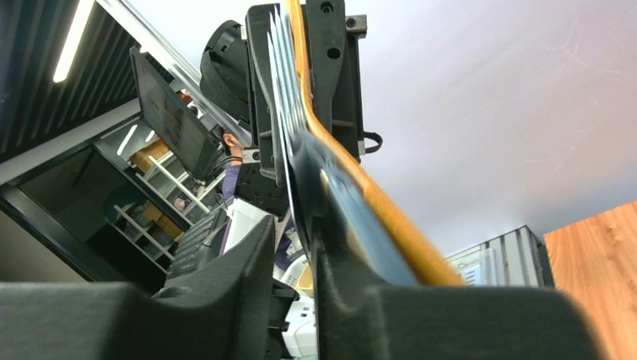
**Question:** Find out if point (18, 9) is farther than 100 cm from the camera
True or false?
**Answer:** true

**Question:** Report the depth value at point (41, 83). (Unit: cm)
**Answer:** approximately 305.7 cm

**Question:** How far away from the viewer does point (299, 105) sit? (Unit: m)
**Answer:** approximately 0.141 m

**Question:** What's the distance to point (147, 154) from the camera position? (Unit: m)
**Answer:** approximately 4.195 m

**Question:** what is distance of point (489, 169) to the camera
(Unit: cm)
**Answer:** approximately 62.5 cm

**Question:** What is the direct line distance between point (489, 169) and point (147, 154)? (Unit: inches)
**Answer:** approximately 167.7 in

